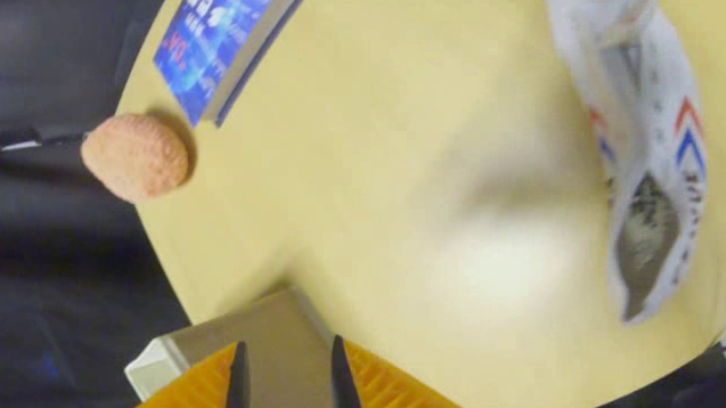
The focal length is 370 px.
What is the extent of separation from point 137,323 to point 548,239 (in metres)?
0.79

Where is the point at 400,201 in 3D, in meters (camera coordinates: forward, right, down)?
(0.402, 0.041, -0.004)

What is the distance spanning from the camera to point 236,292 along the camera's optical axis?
60.3cm

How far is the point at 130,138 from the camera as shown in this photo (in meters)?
0.51

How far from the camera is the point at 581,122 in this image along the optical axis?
0.28 metres

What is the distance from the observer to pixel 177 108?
589 mm

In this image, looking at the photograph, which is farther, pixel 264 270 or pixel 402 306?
pixel 264 270

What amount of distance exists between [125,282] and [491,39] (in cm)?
85.2

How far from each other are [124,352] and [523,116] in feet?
2.75

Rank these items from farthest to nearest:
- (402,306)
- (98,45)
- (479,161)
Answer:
(98,45) → (402,306) → (479,161)

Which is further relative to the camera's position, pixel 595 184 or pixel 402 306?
pixel 402 306

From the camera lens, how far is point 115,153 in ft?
1.70

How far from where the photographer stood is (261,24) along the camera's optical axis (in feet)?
1.36

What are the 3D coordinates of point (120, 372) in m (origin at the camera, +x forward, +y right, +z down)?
(0.579, -0.483, 0.408)

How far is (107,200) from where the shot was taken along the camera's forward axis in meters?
0.76

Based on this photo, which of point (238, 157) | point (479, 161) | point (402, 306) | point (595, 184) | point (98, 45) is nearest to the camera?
point (595, 184)

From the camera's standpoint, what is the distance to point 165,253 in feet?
2.37

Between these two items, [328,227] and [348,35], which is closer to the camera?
[348,35]

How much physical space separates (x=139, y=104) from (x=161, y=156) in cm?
27.5

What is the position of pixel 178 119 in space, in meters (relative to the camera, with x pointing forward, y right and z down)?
(0.587, -0.320, -0.176)

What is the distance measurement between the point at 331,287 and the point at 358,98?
0.898ft

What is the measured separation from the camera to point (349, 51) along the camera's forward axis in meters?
0.39

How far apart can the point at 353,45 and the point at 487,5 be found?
0.517ft
